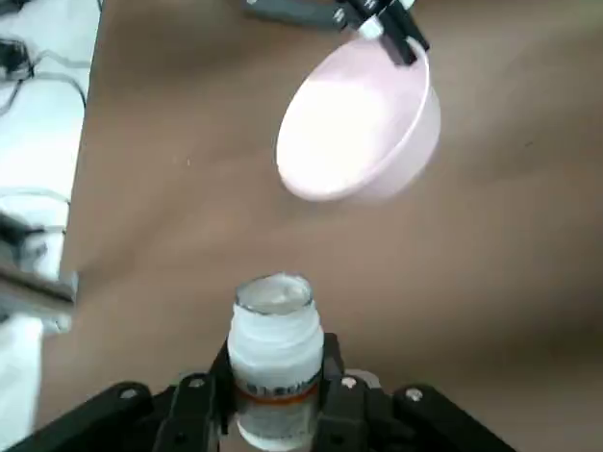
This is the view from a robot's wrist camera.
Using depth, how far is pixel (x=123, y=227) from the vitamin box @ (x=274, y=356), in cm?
Close to 46.9 cm.
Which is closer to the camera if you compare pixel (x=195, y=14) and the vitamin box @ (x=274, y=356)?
The closer one is the vitamin box @ (x=274, y=356).
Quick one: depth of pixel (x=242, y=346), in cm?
11.8 cm from the camera.
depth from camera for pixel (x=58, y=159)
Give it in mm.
It's roughly 608 mm from the lens.
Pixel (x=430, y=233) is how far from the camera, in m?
Roughly 0.430 m from the viewpoint.
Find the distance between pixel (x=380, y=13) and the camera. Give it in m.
The depth is 0.269 m.
